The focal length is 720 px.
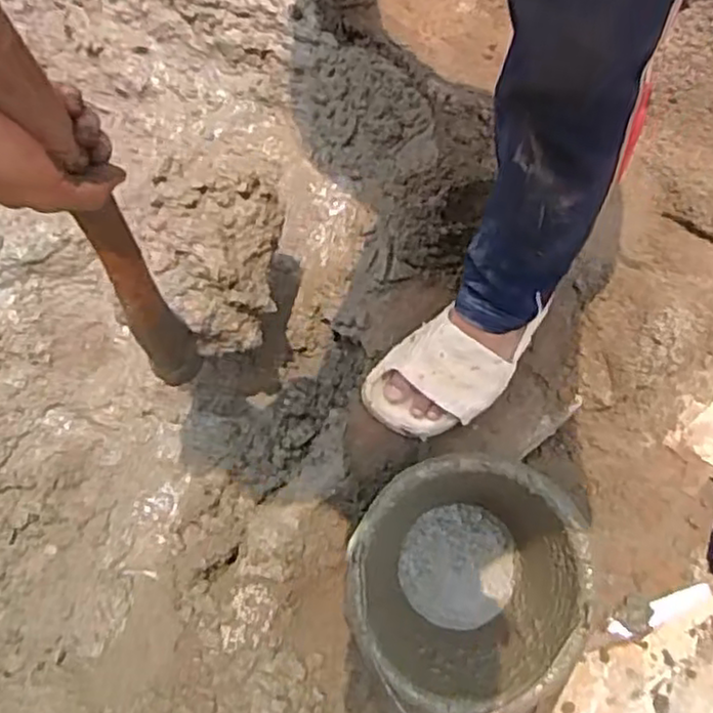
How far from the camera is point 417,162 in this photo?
3.228 ft

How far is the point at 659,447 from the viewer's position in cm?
94.8

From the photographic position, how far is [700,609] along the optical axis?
2.873 feet

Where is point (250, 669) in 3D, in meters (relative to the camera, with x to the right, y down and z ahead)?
(-0.113, 0.340, 0.797)

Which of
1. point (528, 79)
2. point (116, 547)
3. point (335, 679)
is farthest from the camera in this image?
point (116, 547)

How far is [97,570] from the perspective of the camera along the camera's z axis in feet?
3.21

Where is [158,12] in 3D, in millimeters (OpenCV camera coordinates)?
(-322, -563, 1191)

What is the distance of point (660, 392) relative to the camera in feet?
3.12

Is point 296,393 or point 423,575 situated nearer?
point 423,575

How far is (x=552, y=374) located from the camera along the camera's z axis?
2.996ft

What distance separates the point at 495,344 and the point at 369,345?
0.534 ft

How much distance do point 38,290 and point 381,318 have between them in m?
0.57

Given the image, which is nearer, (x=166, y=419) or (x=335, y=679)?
(x=335, y=679)

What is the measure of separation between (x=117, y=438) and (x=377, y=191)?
52.3cm

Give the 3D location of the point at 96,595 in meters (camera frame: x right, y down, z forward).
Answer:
(-0.334, 0.310, 0.960)

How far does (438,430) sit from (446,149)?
0.38 meters

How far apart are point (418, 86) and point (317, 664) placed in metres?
0.78

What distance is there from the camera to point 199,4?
113.1 centimetres

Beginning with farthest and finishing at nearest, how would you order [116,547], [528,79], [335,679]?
[116,547]
[335,679]
[528,79]

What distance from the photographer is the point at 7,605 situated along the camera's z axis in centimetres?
100.5

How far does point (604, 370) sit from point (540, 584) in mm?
285

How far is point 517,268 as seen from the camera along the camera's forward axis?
760 mm
